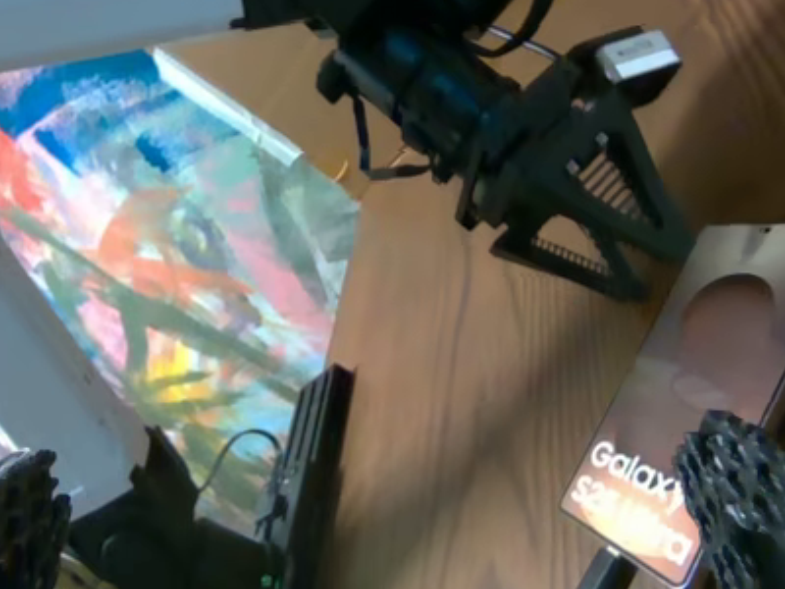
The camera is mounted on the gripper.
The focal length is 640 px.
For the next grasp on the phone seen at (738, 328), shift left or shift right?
Right.
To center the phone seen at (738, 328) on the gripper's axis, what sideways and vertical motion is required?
Right 168 mm; down 73 mm.
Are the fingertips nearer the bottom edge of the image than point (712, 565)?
No.
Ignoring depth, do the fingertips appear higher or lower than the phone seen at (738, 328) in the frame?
Lower.
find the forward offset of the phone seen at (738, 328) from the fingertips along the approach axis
164 mm.
